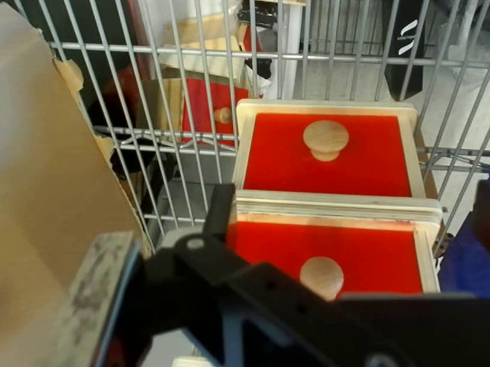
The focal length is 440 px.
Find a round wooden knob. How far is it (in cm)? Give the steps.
Pixel: (324, 135)
Endpoints: (310, 149), (344, 127)
Size in pixels = √((344 − 310)² + (149 − 127)²) = 40 px
Actual size ≈ 3.1 cm
Depth = focal length × actual size / size in pixels = 440 × 3.1 / 40 = 34.1 cm
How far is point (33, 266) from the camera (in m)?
0.395
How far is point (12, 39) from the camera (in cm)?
33.0
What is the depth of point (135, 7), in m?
0.785
